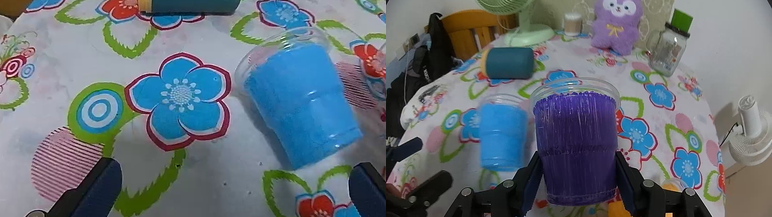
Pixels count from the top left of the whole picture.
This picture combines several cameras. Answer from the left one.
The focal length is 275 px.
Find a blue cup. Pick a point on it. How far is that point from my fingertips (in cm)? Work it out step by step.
Where the fingertips would meet: at (232, 152), depth ≈ 13.1 cm
Blue cup: at (302, 100), depth ≈ 16.6 cm
Ahead = object depth - fingertip depth = 16.6 - 13.1 = 3.5 cm
Right of the fingertips ≈ 4.3 cm
Down from the fingertips ≈ -2.3 cm
Total distance = √(ahead² + right² + down²) = √(3.5² + 4.3² + (-2.3)²) = 6.0 cm
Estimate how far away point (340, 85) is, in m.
0.178
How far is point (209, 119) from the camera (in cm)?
20.7
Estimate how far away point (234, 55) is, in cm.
26.0
